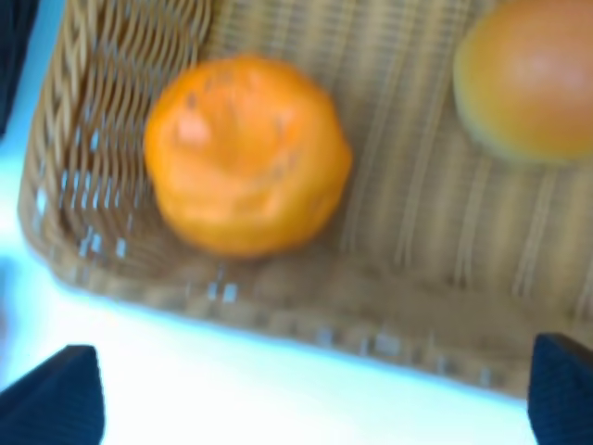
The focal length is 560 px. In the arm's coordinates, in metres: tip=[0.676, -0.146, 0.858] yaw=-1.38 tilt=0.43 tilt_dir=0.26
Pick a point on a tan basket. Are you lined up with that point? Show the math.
Tan basket: pixel (456, 254)
Spot straight below the gripper: (315, 332)
Gap right in the picture ≈ 0.061 m
Gap up in the picture ≈ 0.024 m
Picture right, in the arm's axes = (cos(yaw), sin(yaw)) = (cos(-1.38), sin(-1.38)) = (0.190, -0.982)
Picture up, in the arm's axes = (-sin(yaw), cos(yaw)) = (0.982, 0.190)
Move = gap right · picture right + gap up · picture up = 0.061 · (0.190, -0.982) + 0.024 · (0.982, 0.190) = (0.035, -0.055) m
Target = tip + move = (0.676, -0.146) + (0.035, -0.055) = (0.711, -0.201) m
Length of the move = √(0.035² + (-0.055)²) = 0.065 m
Lined up (within 0.02 m)? 0.065 ≥ 0.02, so no
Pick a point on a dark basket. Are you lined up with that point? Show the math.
Dark basket: pixel (17, 37)
Spot straight below the gripper: (315, 332)
Gap right in the picture ≈ -0.130 m
Gap up in the picture ≈ 0.121 m
Picture right, in the arm's axes = (cos(yaw), sin(yaw)) = (cos(-1.38), sin(-1.38)) = (0.190, -0.982)
Picture up, in the arm's axes = (-sin(yaw), cos(yaw)) = (0.982, 0.190)
Move = gap right · picture right + gap up · picture up = -0.130 · (0.190, -0.982) + 0.121 · (0.982, 0.190) = (0.094, 0.151) m
Target = tip + move = (0.676, -0.146) + (0.094, 0.151) = (0.770, 0.005) m
Length of the move = √(0.094² + 0.151²) = 0.178 m
Lined up (within 0.02 m)? 0.178 ≥ 0.02, so no
